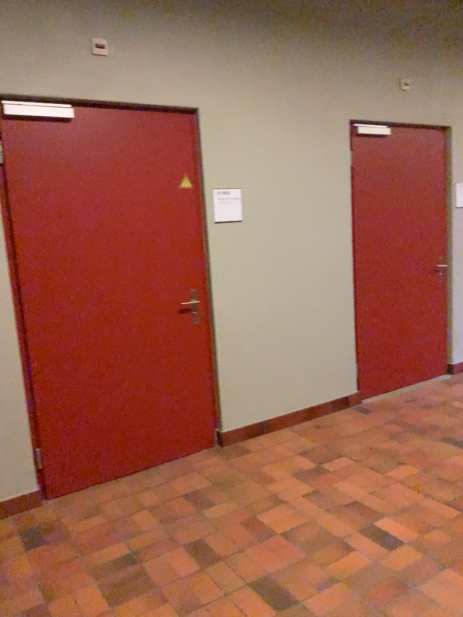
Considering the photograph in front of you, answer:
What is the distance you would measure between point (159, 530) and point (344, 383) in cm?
206

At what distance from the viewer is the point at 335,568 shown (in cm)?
214

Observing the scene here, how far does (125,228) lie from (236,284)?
84cm

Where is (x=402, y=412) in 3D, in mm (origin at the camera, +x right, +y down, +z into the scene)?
(1277, 819, 3797)

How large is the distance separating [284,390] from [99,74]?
2.37 m

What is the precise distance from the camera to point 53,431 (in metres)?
2.87

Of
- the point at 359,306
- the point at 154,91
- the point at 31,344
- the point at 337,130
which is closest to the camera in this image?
the point at 31,344

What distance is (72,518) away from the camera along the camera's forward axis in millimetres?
2646

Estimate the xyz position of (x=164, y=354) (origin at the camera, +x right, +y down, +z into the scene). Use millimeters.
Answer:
(-417, 330, 3211)

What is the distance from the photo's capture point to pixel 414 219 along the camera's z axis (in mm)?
4367

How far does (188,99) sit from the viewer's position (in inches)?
123

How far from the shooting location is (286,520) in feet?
8.22

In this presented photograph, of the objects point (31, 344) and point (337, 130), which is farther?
point (337, 130)

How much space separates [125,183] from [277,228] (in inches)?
44.1

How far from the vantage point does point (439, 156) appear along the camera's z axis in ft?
14.6

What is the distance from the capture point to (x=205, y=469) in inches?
121

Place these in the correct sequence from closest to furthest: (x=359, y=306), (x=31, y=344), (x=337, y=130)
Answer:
1. (x=31, y=344)
2. (x=337, y=130)
3. (x=359, y=306)

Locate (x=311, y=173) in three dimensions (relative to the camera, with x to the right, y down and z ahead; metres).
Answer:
(0.58, -0.92, 3.68)

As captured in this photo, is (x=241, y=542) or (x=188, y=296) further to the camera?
(x=188, y=296)

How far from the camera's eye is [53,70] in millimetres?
2678

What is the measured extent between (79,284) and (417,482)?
7.07 feet

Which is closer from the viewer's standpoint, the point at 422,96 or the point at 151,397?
the point at 151,397

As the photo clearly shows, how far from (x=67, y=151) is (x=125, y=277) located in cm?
76
